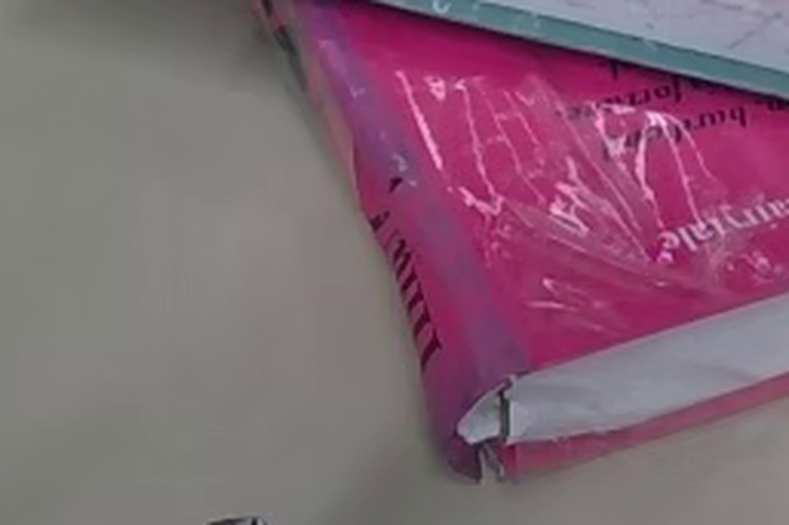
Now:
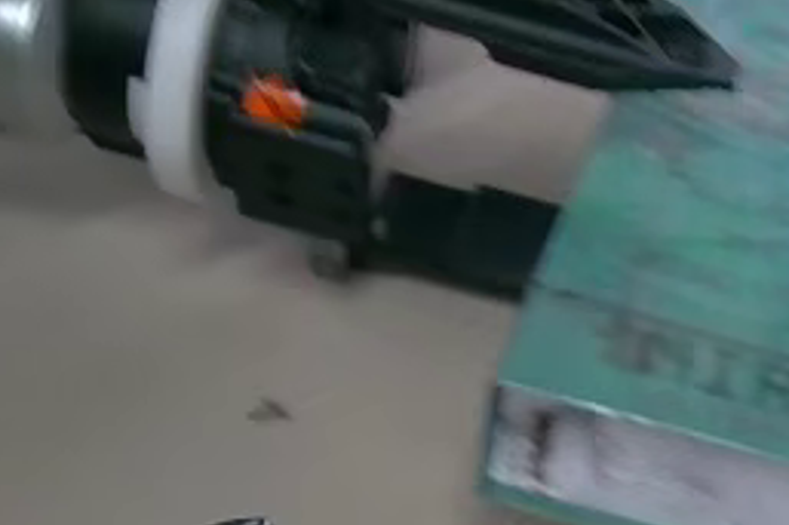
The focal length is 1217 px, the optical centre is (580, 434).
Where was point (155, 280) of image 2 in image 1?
out of view
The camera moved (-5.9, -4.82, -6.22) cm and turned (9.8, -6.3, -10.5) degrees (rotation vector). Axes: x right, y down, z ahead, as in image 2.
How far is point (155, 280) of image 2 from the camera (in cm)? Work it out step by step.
Match in image 1: out of view, so can't triangulate
Estimated depth ≈ 29.4 cm
